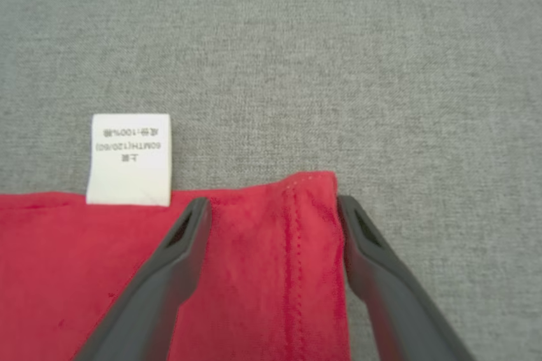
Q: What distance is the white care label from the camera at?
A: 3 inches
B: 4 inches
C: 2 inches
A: B: 4 inches
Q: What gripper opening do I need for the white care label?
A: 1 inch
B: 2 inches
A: A: 1 inch
